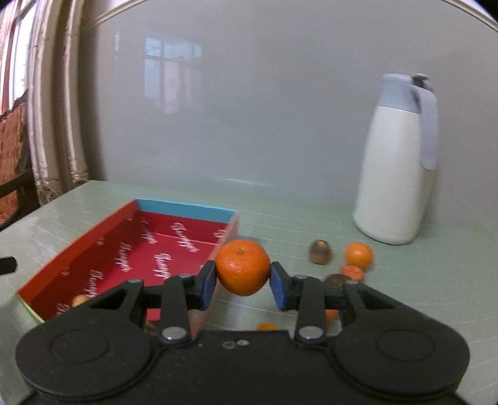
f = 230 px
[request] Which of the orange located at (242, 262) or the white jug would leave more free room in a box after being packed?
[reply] the orange
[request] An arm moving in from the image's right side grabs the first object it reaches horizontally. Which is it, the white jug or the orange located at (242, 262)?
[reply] the white jug
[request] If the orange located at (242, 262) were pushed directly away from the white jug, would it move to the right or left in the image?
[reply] left
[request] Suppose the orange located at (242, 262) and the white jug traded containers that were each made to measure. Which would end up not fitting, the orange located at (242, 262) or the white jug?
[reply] the white jug
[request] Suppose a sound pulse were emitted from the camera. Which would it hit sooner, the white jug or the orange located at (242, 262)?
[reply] the orange
